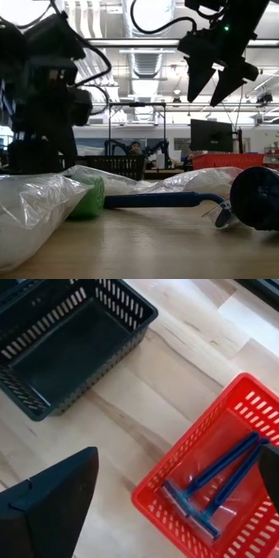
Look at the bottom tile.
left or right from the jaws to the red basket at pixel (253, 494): right
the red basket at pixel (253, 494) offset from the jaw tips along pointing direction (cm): 12
